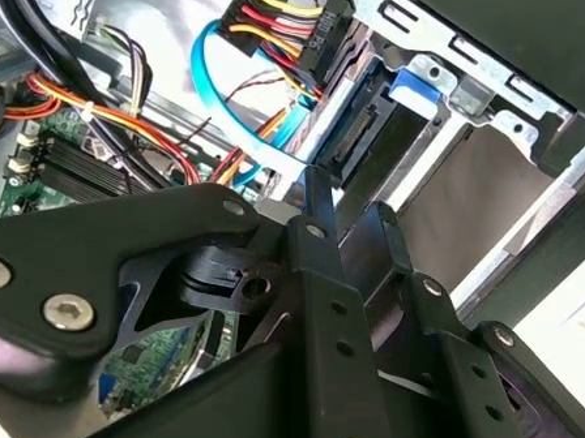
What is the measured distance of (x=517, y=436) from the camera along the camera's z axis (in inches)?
3.15

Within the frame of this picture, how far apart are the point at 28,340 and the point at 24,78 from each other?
0.303 meters

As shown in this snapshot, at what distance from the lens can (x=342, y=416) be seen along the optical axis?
0.224 feet

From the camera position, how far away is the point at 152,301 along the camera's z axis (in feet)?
0.338

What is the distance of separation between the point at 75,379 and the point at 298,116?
206 mm

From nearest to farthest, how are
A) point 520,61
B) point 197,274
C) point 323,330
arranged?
point 323,330 → point 197,274 → point 520,61

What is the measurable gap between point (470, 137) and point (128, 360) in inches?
12.73

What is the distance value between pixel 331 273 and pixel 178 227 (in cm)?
3.2

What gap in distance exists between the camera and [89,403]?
0.070m

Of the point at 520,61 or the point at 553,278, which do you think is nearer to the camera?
the point at 520,61

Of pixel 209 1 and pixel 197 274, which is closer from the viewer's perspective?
pixel 197 274

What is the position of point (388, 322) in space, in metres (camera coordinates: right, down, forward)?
(0.023, 0.025, 0.124)

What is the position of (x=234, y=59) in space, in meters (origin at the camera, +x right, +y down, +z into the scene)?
(-0.036, -0.100, 0.330)

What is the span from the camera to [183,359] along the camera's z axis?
1.366ft

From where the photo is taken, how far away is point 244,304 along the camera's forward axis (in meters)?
0.111

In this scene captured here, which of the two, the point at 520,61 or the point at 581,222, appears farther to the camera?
the point at 581,222

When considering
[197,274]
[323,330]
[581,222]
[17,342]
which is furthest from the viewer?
[581,222]

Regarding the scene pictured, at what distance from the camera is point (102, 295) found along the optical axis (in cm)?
7.4

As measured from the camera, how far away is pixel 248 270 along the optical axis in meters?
0.109

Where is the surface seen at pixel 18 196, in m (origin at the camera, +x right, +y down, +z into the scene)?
(-0.193, -0.016, 0.368)

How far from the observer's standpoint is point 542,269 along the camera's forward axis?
0.184 metres

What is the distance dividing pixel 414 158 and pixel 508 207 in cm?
5.1
